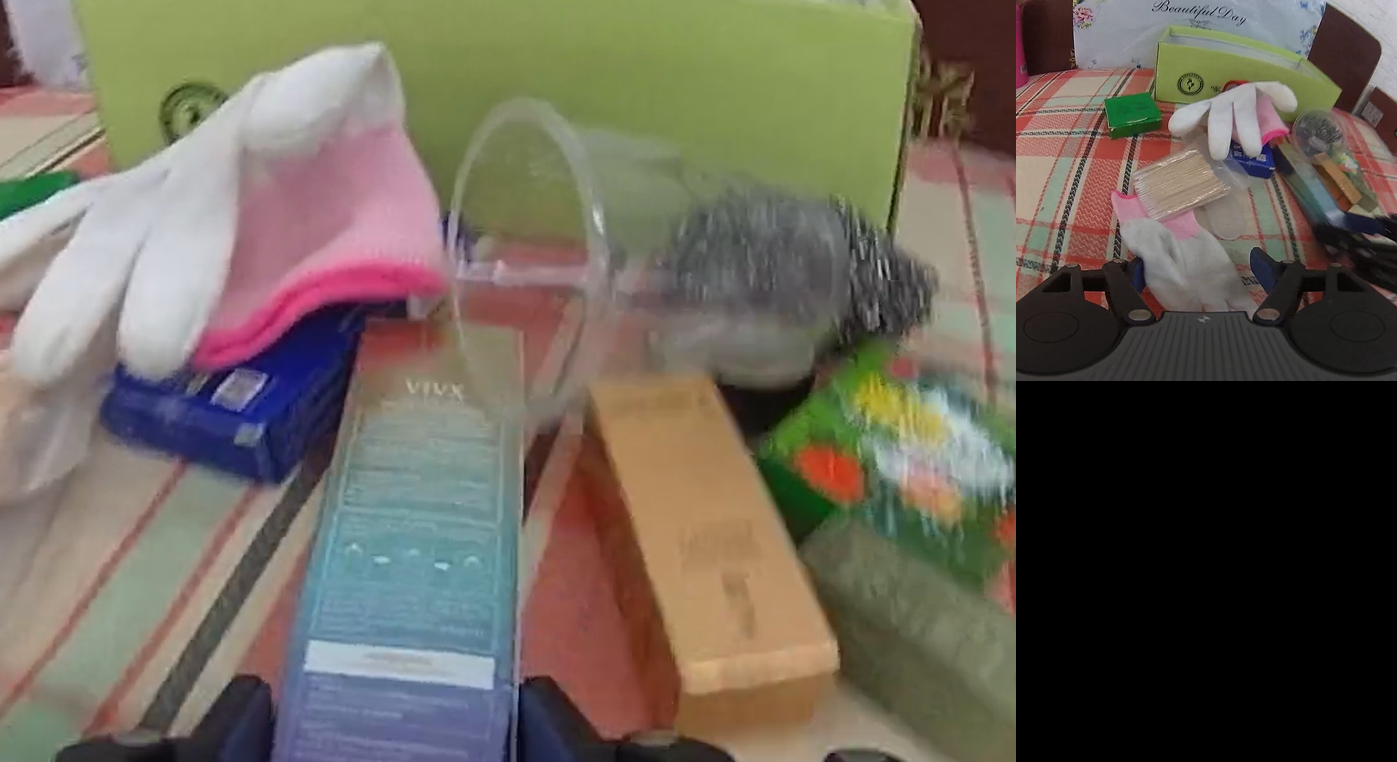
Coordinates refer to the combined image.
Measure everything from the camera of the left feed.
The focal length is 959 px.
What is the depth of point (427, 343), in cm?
21.5
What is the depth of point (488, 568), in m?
0.150
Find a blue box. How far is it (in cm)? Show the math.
Location: (406, 611)
Endpoints: (297, 615), (516, 632)
Size in the image = √((516 − 297)² + (632 − 615)²) = 220 px
Actual size ≈ 3.3 cm
Distance from the camera = focal length × actual size / size in the image = 959 × 3.3 / 220 = 14.4 cm
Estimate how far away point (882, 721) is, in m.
0.165
